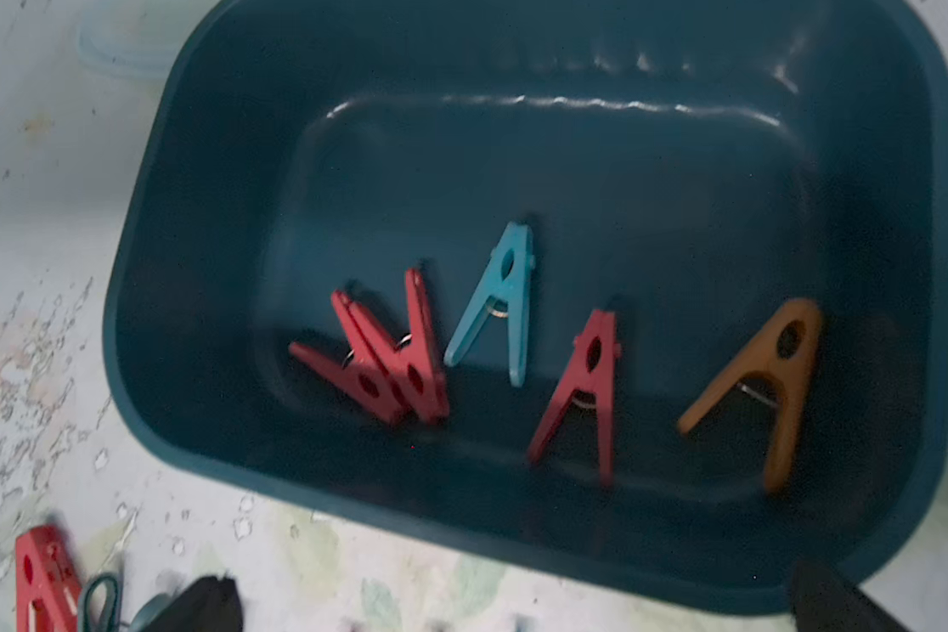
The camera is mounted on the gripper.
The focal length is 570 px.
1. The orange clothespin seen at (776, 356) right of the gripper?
Yes.
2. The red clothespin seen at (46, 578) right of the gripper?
No.
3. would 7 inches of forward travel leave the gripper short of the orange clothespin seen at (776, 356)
No.
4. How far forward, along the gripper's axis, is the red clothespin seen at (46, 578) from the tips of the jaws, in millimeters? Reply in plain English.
Measured along the approach axis, the fingertips are short of the red clothespin seen at (46, 578) by 98 millimeters.
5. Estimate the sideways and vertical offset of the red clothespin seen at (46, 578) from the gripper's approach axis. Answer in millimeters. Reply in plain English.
The in-plane displacement from the gripper axis to the red clothespin seen at (46, 578) amounts to 194 millimeters left and 132 millimeters down.
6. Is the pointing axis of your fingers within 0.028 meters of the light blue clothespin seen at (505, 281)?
Yes.
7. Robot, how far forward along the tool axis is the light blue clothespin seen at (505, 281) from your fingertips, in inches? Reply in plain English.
In the gripper's forward direction, the gap from the tips to the light blue clothespin seen at (505, 281) measures 5.1 inches.
